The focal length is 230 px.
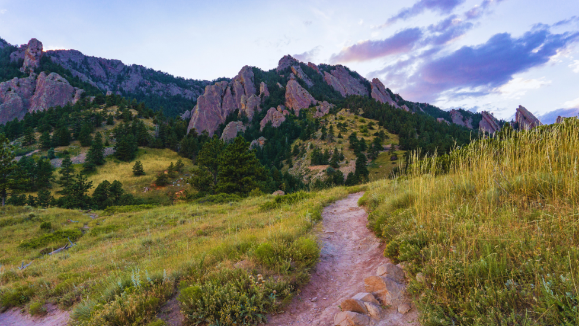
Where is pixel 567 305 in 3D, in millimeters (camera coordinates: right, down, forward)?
(2695, 1382, 2197)

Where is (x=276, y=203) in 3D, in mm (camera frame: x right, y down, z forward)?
(-804, 2503, 13977)

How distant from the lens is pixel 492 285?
262 cm

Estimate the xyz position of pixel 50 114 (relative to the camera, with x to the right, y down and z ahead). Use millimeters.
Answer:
(-70250, -14172, 66500)

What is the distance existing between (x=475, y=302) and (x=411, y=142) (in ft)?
264

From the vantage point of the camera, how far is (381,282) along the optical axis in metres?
3.75

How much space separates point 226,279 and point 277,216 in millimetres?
5843

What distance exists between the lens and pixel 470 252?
3.30 metres

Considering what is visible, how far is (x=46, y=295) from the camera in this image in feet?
19.5

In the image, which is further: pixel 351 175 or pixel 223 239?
pixel 351 175

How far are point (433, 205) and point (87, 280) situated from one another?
9127 millimetres

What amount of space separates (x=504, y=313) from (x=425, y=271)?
0.94 m

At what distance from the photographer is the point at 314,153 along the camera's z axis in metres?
77.7

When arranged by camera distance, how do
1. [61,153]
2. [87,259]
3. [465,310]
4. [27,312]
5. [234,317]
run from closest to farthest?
[465,310] < [234,317] < [27,312] < [87,259] < [61,153]

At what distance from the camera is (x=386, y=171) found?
199 feet

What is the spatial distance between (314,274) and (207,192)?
31.5 meters

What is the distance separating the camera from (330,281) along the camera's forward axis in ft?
16.3

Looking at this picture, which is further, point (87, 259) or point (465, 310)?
point (87, 259)

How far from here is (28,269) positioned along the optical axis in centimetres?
831

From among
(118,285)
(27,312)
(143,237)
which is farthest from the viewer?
(143,237)

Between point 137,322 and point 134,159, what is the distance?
211 ft

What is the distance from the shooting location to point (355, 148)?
76.4m

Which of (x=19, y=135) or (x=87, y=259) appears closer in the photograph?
(x=87, y=259)
